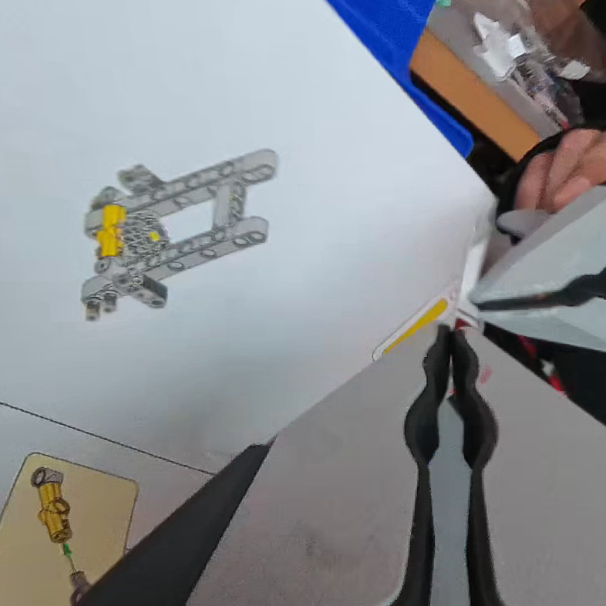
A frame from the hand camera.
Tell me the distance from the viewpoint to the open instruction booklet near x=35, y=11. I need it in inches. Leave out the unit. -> 5.8
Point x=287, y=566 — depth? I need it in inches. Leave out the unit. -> 3.0
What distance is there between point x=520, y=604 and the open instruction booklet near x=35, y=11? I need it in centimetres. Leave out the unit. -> 14.1
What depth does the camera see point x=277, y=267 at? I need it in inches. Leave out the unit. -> 7.3
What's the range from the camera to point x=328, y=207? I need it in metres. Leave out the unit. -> 0.178
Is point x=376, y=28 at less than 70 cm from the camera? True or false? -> True.
